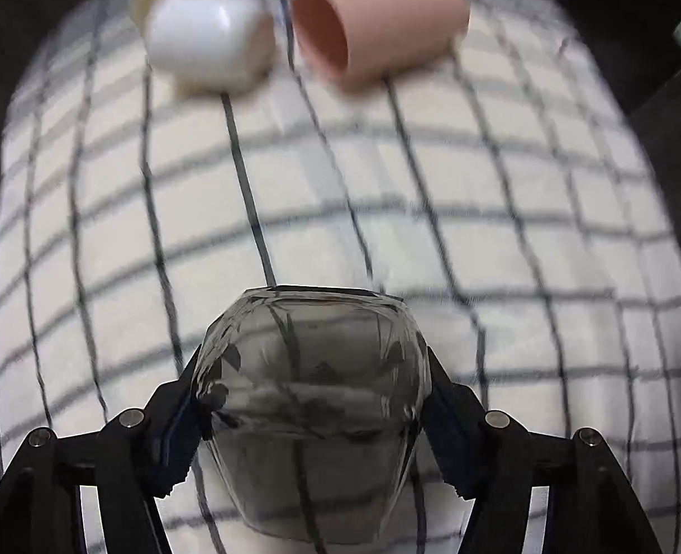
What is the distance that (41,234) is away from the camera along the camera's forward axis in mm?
176

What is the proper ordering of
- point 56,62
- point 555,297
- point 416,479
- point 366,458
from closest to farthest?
point 366,458 < point 416,479 < point 555,297 < point 56,62

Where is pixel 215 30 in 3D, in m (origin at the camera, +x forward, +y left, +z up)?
(0.149, 0.068, 0.140)

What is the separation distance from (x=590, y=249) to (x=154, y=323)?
281 millimetres

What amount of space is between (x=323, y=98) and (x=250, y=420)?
0.196 metres

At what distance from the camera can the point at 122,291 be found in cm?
17.3

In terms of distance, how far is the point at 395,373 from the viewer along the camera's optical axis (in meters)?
0.086

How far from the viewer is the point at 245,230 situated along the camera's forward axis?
0.605ft

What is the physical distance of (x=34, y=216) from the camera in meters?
0.178

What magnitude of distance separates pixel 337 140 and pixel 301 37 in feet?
0.287

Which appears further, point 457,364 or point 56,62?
point 56,62

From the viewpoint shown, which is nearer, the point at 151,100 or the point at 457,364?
the point at 457,364

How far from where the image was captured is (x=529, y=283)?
185mm

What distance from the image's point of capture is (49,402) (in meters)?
0.156

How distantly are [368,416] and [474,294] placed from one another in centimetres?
12.7

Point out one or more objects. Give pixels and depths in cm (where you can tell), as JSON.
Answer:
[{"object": "checked cloth", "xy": [485, 232], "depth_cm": 19.1}, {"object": "pink cup", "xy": [374, 24], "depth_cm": 15.1}, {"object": "white cup", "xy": [209, 35], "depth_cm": 15.0}, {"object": "clear glass cup", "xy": [312, 411]}]

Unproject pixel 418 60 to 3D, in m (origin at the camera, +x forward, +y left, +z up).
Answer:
(0.212, -0.060, 0.158)

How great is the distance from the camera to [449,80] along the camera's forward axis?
21.1 centimetres
